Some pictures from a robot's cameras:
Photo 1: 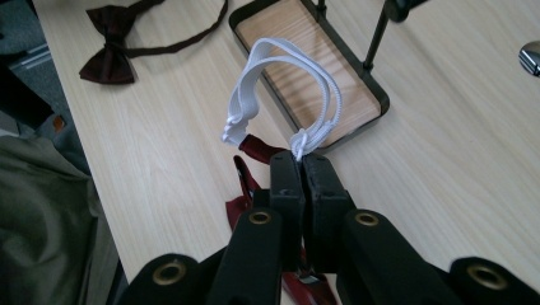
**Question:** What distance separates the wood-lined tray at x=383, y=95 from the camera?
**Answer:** Roughly 28.8 cm.

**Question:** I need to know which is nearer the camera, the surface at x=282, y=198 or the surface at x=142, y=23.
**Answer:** The surface at x=282, y=198 is in front.

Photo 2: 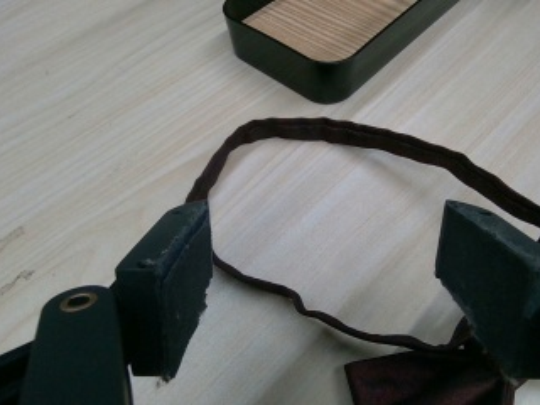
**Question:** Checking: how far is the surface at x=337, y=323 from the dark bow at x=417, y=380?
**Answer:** I get 3.6 cm.

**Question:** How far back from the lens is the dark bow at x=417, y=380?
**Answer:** Approximately 13.3 cm.

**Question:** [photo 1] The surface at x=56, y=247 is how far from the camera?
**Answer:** 32.8 cm, roughly.

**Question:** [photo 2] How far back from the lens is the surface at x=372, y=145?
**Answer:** That's 19.6 cm.

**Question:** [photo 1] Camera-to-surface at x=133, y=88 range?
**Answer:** About 34.7 cm from the camera.

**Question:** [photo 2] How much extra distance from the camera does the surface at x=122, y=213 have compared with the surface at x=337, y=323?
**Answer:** The surface at x=122, y=213 sits 4.8 cm further back.

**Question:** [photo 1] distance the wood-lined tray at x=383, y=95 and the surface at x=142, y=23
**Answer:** approx 32.6 cm

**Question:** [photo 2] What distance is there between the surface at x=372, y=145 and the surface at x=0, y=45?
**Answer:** Roughly 28.4 cm.

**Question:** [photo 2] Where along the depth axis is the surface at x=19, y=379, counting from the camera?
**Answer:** Roughly 6.3 cm from the viewpoint.

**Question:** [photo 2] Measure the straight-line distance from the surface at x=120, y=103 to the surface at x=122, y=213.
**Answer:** Close to 8.3 cm.

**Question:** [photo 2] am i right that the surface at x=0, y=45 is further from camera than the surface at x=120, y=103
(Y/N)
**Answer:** Y

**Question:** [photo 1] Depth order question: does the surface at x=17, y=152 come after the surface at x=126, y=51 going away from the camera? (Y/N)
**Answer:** Y

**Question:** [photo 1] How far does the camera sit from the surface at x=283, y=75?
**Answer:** I'd say 32.3 cm.

